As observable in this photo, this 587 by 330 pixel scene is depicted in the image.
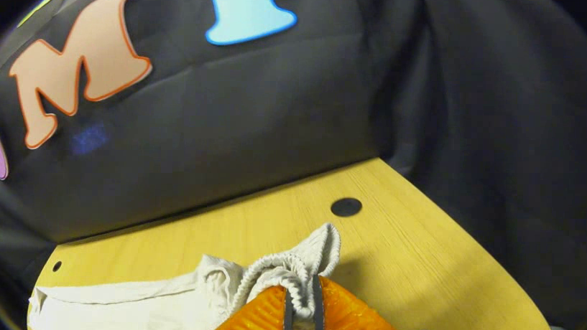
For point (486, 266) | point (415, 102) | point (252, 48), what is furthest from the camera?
point (415, 102)

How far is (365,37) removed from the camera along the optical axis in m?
0.360

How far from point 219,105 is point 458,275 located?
0.415 metres

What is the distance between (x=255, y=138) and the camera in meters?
0.372

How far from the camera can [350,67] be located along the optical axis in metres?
0.370

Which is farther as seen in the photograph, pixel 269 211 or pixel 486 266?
pixel 269 211

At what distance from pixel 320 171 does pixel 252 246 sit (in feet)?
0.700

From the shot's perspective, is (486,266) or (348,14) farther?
(348,14)

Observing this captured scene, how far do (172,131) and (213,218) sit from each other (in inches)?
6.99

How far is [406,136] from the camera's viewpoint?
47.7cm

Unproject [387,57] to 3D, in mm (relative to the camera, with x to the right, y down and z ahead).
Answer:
(190, -259, 399)

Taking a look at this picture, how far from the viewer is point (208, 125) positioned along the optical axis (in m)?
0.340

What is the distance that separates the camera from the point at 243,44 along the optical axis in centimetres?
30.3

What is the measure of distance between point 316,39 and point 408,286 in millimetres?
414

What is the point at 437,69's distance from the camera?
1.291ft

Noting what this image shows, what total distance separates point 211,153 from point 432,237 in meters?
0.354

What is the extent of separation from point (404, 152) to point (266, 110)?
0.330m

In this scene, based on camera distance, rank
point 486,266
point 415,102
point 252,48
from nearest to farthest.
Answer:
point 486,266
point 252,48
point 415,102

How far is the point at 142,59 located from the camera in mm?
263

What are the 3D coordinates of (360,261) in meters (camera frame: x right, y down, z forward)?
(0.077, 0.125, 0.235)

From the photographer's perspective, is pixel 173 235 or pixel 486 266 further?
pixel 173 235

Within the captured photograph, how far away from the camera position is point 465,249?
0.673ft

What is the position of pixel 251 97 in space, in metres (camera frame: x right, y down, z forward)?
(-0.066, -0.121, 0.346)
